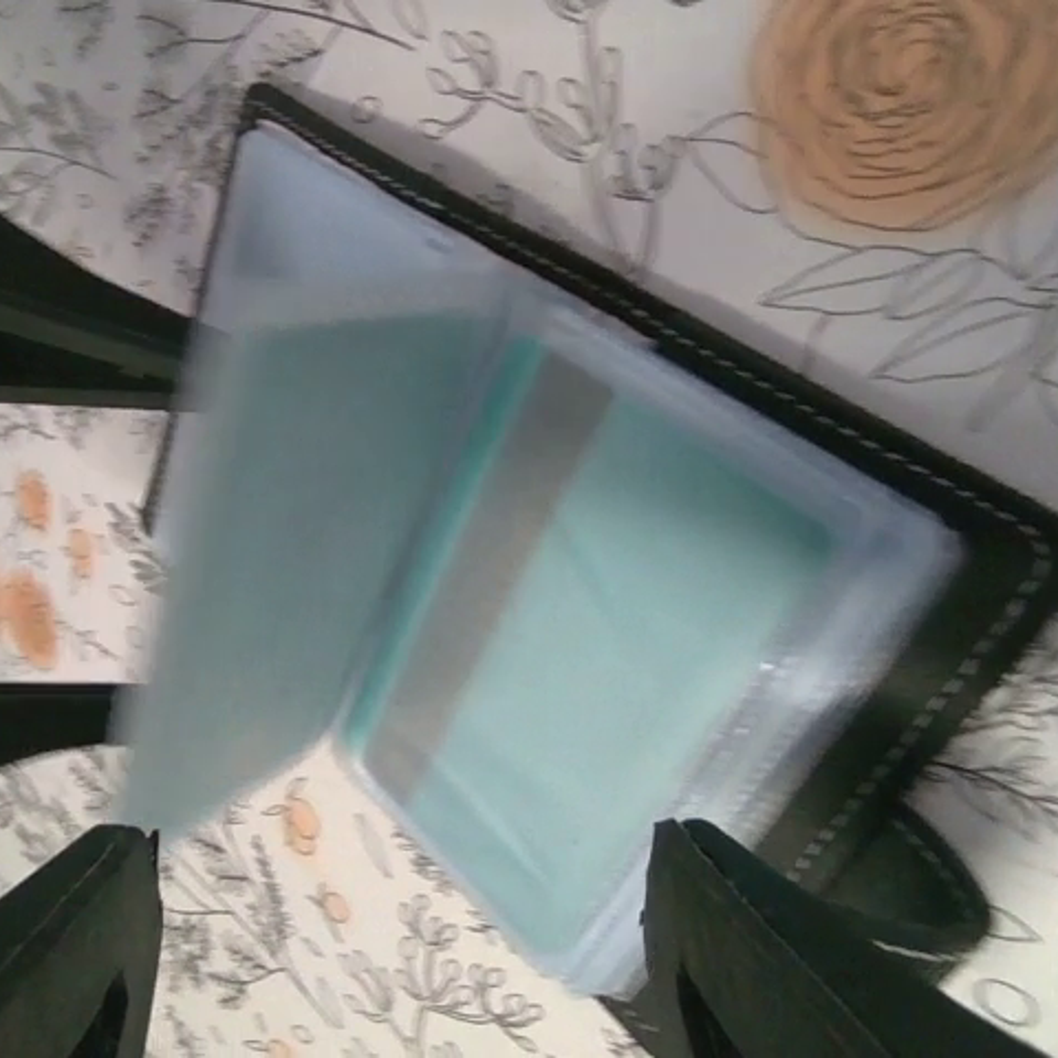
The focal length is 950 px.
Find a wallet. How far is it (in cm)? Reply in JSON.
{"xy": [574, 567], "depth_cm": 13.8}
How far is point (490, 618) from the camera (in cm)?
15.0
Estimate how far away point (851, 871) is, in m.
0.126
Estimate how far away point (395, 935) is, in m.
0.197
